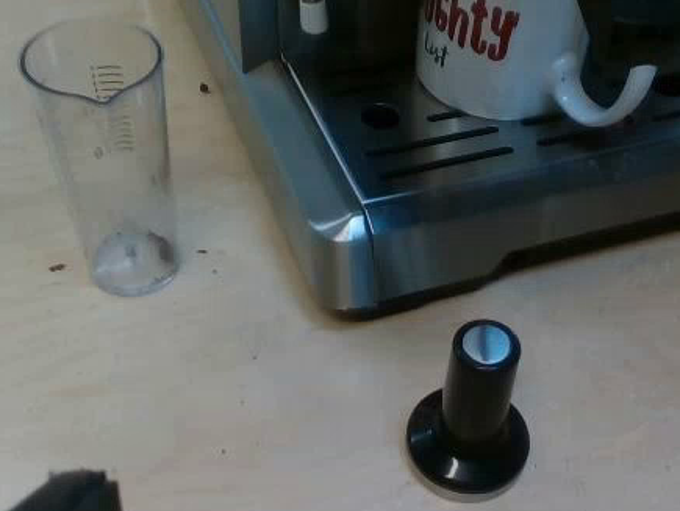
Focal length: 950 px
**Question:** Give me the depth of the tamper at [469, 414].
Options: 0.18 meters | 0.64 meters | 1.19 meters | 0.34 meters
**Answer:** 0.34 meters

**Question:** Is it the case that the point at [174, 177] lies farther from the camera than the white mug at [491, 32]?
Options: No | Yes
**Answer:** Yes

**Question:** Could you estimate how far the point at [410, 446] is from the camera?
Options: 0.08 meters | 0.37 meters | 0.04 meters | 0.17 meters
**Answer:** 0.37 meters

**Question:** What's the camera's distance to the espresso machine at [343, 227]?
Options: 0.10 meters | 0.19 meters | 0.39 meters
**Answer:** 0.39 meters

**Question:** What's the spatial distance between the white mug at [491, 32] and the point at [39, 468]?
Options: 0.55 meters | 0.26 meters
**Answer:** 0.26 meters

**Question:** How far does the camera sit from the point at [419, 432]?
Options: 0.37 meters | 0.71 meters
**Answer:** 0.37 meters

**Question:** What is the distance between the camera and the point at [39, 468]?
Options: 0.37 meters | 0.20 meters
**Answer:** 0.37 meters

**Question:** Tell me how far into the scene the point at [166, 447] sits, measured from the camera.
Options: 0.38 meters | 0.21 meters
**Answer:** 0.38 meters

